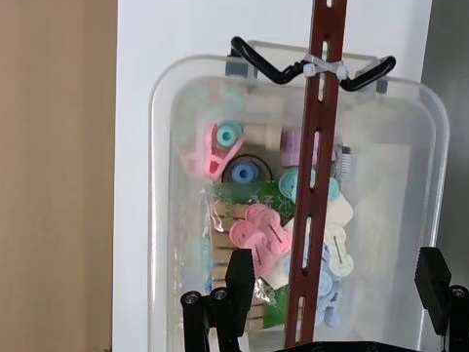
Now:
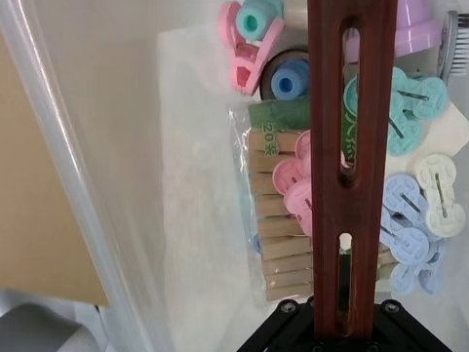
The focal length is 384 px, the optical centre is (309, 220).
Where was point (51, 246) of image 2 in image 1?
out of view
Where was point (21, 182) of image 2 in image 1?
out of view
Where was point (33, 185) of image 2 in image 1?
out of view
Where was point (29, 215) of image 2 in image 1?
out of view
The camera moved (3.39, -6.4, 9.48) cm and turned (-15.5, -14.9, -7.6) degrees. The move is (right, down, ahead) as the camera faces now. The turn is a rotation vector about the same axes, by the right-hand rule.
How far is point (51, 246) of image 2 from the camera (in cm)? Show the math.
Match in image 1: out of view, so can't triangulate
Depth by eye ≈ 39.6 cm
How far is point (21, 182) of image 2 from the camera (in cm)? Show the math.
Match in image 1: out of view, so can't triangulate
Depth by eye ≈ 36.4 cm
